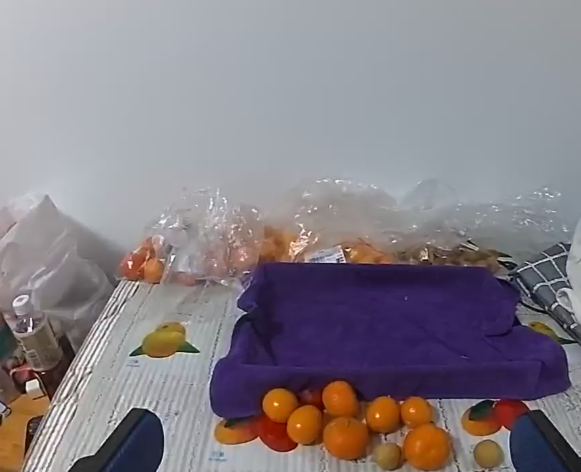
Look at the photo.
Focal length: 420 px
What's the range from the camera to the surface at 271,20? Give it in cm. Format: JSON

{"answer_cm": 57.1}

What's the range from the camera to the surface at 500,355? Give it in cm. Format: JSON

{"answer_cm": 43.3}

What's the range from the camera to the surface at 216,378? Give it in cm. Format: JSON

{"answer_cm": 39.6}

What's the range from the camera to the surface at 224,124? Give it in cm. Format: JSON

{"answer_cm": 64.3}

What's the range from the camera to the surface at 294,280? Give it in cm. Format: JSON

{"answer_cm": 56.5}

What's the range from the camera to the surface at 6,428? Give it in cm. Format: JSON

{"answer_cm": 53.1}

